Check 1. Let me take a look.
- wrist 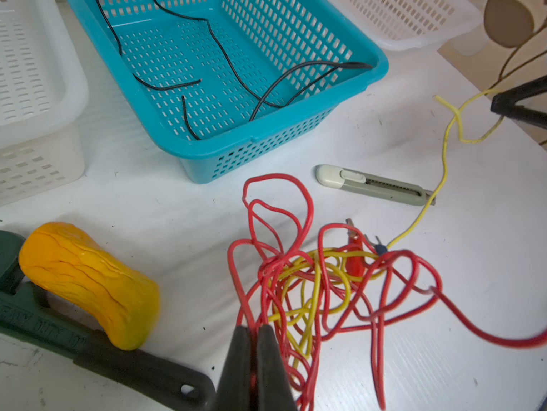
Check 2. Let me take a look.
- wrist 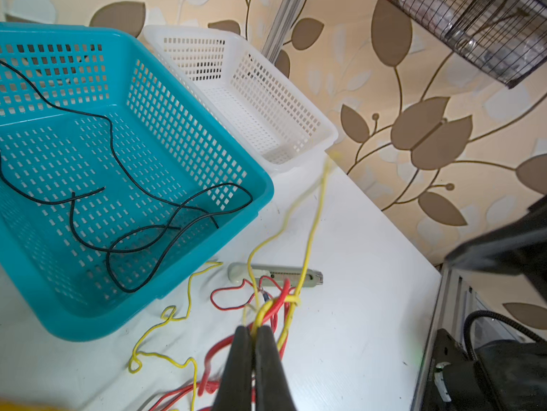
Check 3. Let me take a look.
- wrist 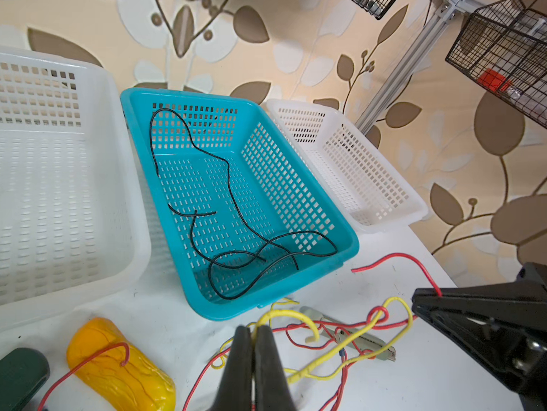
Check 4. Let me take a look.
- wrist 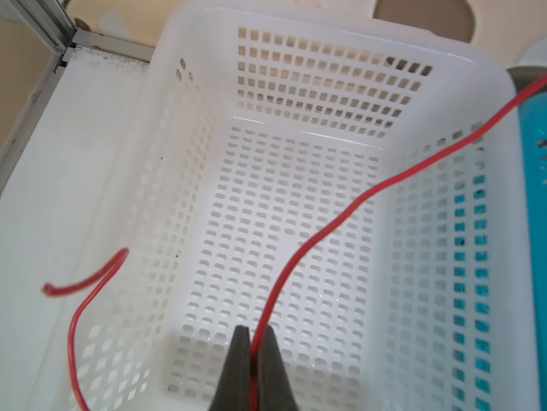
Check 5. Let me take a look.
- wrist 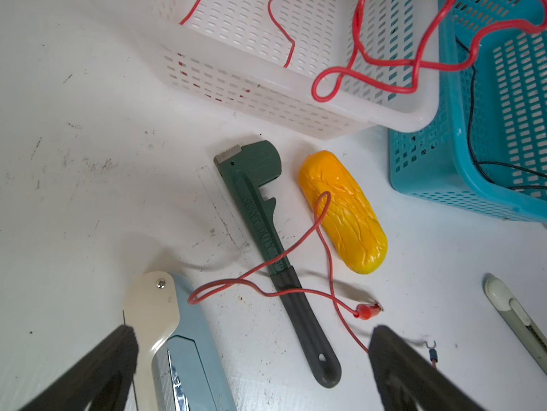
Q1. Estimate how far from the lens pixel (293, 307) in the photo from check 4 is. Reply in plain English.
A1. Approximately 0.237 metres.

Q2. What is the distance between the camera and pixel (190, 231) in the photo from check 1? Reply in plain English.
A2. Around 0.239 metres.

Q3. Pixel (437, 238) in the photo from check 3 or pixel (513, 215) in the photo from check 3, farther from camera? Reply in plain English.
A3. I think pixel (437, 238) in the photo from check 3.

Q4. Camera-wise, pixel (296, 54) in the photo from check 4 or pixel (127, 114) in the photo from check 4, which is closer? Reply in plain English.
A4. Closer: pixel (296, 54) in the photo from check 4

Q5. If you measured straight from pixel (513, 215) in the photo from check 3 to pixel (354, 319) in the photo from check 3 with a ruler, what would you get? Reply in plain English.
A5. Around 0.448 metres.

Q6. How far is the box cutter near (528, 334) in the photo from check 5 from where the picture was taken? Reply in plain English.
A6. Its depth is about 0.314 metres.

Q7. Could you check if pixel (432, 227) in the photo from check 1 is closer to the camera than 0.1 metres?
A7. No.

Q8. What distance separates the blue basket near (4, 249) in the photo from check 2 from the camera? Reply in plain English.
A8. That's 0.150 metres.

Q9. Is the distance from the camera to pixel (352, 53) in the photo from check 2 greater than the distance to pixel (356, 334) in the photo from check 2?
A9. Yes.

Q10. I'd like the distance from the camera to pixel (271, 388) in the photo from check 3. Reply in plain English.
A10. Depth: 0.065 metres.

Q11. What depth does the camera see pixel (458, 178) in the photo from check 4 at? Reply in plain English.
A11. Somewhere near 0.197 metres.

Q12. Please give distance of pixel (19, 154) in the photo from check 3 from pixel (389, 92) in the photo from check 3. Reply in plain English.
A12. 0.851 metres

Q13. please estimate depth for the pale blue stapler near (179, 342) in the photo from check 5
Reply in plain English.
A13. Close to 0.164 metres.

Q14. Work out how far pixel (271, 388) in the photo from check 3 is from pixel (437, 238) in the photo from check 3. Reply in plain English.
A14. 0.762 metres

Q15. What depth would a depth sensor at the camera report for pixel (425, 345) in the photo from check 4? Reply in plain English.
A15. 0.189 metres from the camera.

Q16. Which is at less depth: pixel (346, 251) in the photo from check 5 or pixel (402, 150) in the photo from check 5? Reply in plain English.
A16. It's pixel (346, 251) in the photo from check 5.

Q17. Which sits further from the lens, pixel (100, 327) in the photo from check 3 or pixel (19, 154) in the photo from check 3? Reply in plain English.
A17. Pixel (19, 154) in the photo from check 3 is farther.

